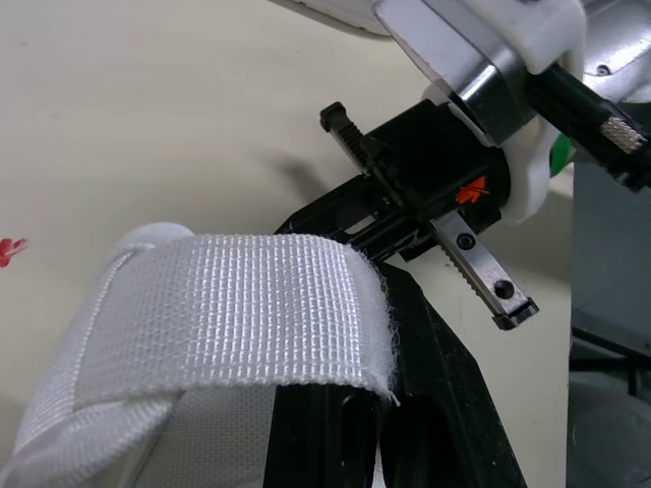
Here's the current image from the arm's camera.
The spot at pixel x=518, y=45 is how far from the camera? about 80 millimeters
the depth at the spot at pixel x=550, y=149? about 132 millimeters
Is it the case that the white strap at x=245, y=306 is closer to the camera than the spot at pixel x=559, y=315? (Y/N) Y
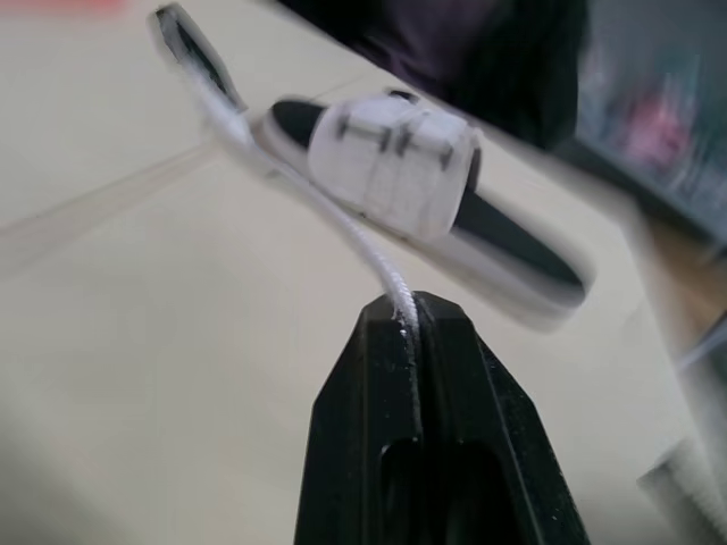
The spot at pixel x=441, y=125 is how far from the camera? about 287 millimeters
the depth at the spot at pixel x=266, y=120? about 321 millimeters
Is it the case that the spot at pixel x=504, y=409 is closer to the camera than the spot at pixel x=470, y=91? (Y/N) Y
